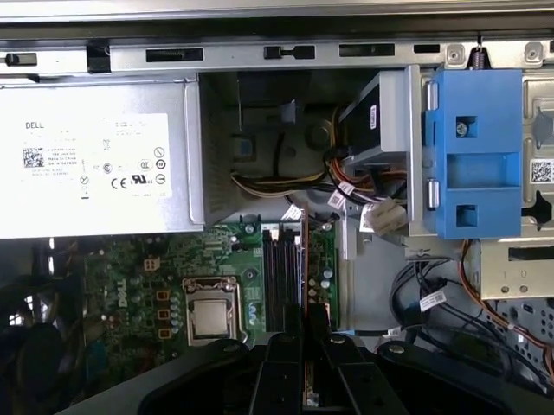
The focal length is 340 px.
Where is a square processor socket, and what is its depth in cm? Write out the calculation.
Position in the image: (212, 297)
Endpoints: (186, 312), (240, 307)
Apparent size = √((240 - 186)² + (312 - 307)²) = 54 px
Real size ≈ 5.1 cm
Distance = focal length · real size / apparent size = 340 · 5.1 / 54 = 32.1 cm
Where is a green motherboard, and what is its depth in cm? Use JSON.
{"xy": [171, 293], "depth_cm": 32.2}
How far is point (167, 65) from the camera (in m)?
0.16
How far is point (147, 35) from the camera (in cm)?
15.8
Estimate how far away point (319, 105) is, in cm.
31.6
